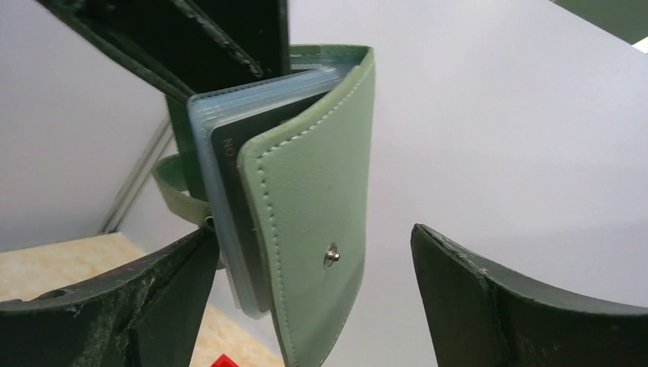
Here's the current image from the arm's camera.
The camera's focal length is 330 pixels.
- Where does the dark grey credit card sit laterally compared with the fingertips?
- Left: 2.1 cm
